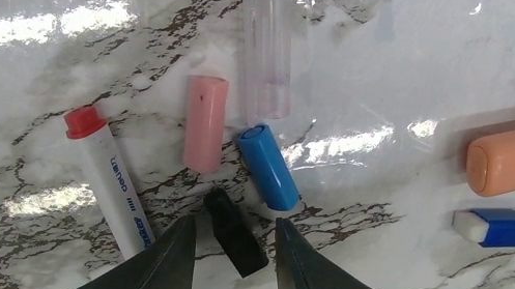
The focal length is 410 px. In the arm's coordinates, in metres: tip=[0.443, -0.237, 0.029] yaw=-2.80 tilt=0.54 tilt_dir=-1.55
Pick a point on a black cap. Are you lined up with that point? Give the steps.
Black cap: pixel (240, 246)
Spot straight below the gripper: (236, 226)
Offset right in the picture ≈ 0.001 m
Offset up in the picture ≈ -0.006 m
Picture right, in the arm's axes = (cos(yaw), sin(yaw)) = (cos(-2.80), sin(-2.80)) = (-0.942, -0.335)
Picture up, in the arm's axes = (-sin(yaw), cos(yaw)) = (0.335, -0.942)
Move = offset right * picture right + offset up * picture up = 0.001 * (-0.942, -0.335) + (-0.006) * (0.335, -0.942) = (-0.003, 0.005) m
Target = tip + move = (0.443, -0.237) + (-0.003, 0.005) = (0.440, -0.232) m
Distance to move = sqrt((-0.003)^2 + 0.005^2) = 0.006 m
Lined up (within 0.02 m)? 0.006 < 0.02, so yes
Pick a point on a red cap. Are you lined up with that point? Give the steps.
Red cap: pixel (83, 121)
Spot straight below the gripper: (236, 226)
Offset right in the picture ≈ -0.048 m
Offset up in the picture ≈ 0.042 m
Picture right, in the arm's axes = (cos(yaw), sin(yaw)) = (cos(-2.80), sin(-2.80)) = (-0.942, -0.335)
Picture up, in the arm's axes = (-sin(yaw), cos(yaw)) = (0.335, -0.942)
Move = offset right * picture right + offset up * picture up = -0.048 * (-0.942, -0.335) + 0.042 * (0.335, -0.942) = (0.059, -0.023) m
Target = tip + move = (0.443, -0.237) + (0.059, -0.023) = (0.502, -0.260) m
Distance to move = sqrt(0.059^2 + (-0.023)^2) = 0.063 m
Lined up (within 0.02 m)? 0.063 >= 0.02, so no
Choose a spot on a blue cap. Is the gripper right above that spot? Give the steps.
Blue cap: pixel (258, 147)
Spot straight below the gripper: (236, 226)
Offset right in the picture ≈ 0.007 m
Offset up in the picture ≈ 0.031 m
Picture right, in the arm's axes = (cos(yaw), sin(yaw)) = (cos(-2.80), sin(-2.80)) = (-0.942, -0.335)
Picture up, in the arm's axes = (-sin(yaw), cos(yaw)) = (0.335, -0.942)
Move = offset right * picture right + offset up * picture up = 0.007 * (-0.942, -0.335) + 0.031 * (0.335, -0.942) = (0.004, -0.032) m
Target = tip + move = (0.443, -0.237) + (0.004, -0.032) = (0.447, -0.269) m
Distance to move = sqrt(0.004^2 + (-0.032)^2) = 0.032 m
Lined up (within 0.02 m)? 0.032 >= 0.02, so no
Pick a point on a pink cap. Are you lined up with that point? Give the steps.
Pink cap: pixel (207, 92)
Spot straight below the gripper: (236, 226)
Offset right in the picture ≈ -0.009 m
Offset up in the picture ≈ 0.050 m
Picture right, in the arm's axes = (cos(yaw), sin(yaw)) = (cos(-2.80), sin(-2.80)) = (-0.942, -0.335)
Picture up, in the arm's axes = (-sin(yaw), cos(yaw)) = (0.335, -0.942)
Move = offset right * picture right + offset up * picture up = -0.009 * (-0.942, -0.335) + 0.050 * (0.335, -0.942) = (0.025, -0.044) m
Target = tip + move = (0.443, -0.237) + (0.025, -0.044) = (0.468, -0.281) m
Distance to move = sqrt(0.025^2 + (-0.044)^2) = 0.051 m
Lined up (within 0.02 m)? 0.051 >= 0.02, so no
